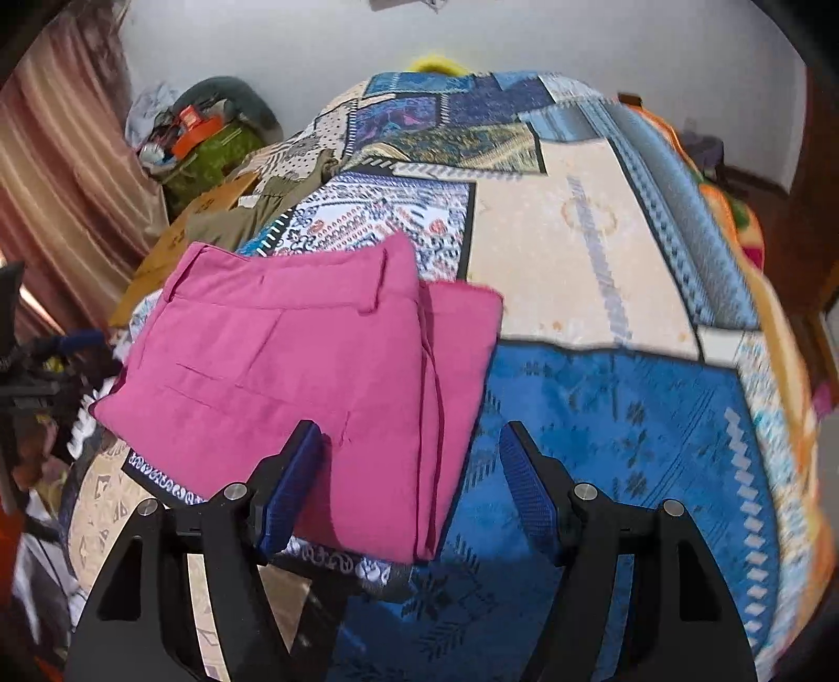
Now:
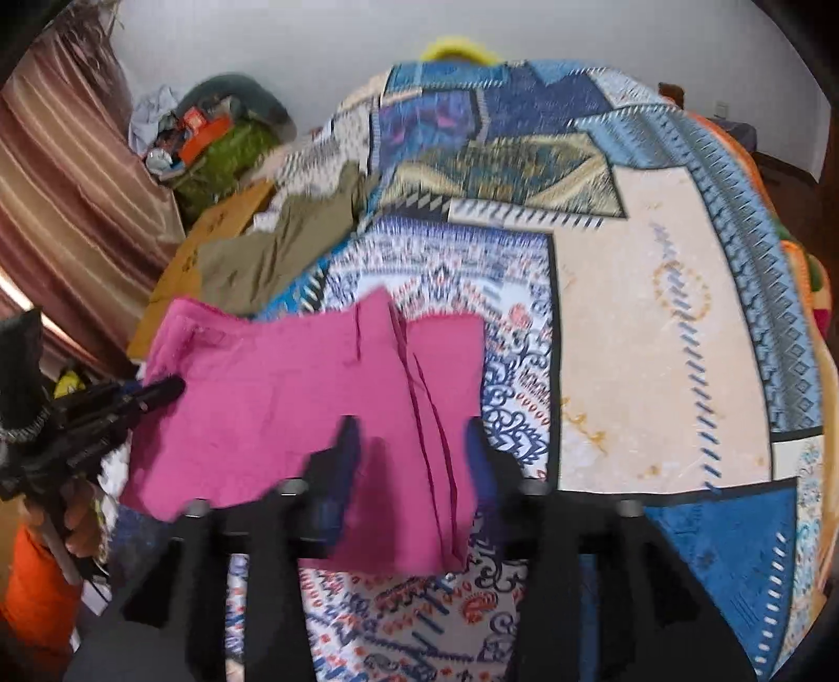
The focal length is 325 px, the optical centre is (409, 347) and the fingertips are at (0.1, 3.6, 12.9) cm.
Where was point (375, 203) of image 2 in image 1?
[340, 170]
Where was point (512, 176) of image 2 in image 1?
[450, 147]
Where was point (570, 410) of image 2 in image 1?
[474, 281]
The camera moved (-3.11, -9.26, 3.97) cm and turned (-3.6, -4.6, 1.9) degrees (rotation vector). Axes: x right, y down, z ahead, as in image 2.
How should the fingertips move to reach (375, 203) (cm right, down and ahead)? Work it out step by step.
In image 1: (340, 170)
Lens distortion: too large to triangulate
Depth by eye ≈ 30.4 cm
Right of the camera ≈ -3.5 cm
Down from the camera ≈ -14.6 cm
Offset = (right, down, depth) - fingertips = (-3.5, -14.6, 30.4) - (0.1, 3.6, 12.9) = (-3.6, -18.2, 17.5) cm
If I closed now, would that point be between the fingertips? no
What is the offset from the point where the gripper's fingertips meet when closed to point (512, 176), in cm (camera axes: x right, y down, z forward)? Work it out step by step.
In image 1: (450, 147)
Lens distortion: too large to triangulate
Depth by eye ≈ 26.5 cm
Right of the camera ≈ 9.7 cm
Down from the camera ≈ -16.3 cm
Offset = (right, down, depth) - fingertips = (9.7, -16.3, 26.5) - (0.1, 3.6, 12.9) = (9.6, -19.9, 13.6) cm
If I closed now, would that point be between the fingertips? no
